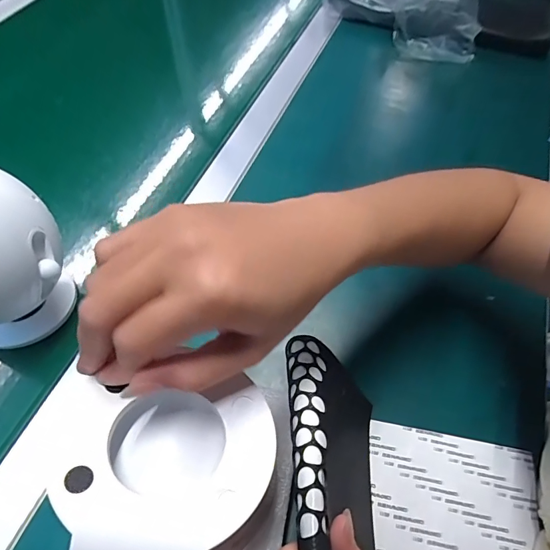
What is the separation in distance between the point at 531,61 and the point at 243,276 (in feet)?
2.545

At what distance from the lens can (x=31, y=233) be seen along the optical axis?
11.63 inches

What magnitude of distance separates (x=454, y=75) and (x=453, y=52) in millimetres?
33

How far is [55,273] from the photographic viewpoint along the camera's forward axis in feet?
1.015

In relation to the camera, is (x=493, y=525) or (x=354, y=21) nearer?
(x=493, y=525)

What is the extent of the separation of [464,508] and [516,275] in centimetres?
17.6

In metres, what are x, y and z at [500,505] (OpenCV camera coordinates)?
(0.169, 0.174, 0.263)

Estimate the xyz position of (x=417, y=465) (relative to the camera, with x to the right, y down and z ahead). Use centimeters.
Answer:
(11.1, 14.9, 28.0)

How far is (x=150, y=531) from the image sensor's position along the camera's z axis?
0.147 m

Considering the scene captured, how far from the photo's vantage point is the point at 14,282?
28.5 centimetres

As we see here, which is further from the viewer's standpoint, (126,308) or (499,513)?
(499,513)

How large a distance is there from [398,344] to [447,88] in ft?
1.540

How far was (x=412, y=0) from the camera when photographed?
692 millimetres

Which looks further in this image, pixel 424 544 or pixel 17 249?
pixel 17 249

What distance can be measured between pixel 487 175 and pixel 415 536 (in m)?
0.266

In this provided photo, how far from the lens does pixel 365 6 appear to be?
2.326 feet

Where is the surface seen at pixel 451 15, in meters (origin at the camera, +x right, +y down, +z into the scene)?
(0.266, -0.372, 0.658)

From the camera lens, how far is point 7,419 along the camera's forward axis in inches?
11.90

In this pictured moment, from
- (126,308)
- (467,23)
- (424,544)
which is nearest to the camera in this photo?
(126,308)

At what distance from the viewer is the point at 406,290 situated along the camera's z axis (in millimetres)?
389

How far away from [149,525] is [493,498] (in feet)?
0.836

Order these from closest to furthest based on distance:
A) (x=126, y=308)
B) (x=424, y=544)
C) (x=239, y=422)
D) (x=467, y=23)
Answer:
(x=126, y=308), (x=239, y=422), (x=424, y=544), (x=467, y=23)

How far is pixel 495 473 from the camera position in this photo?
10.95 inches
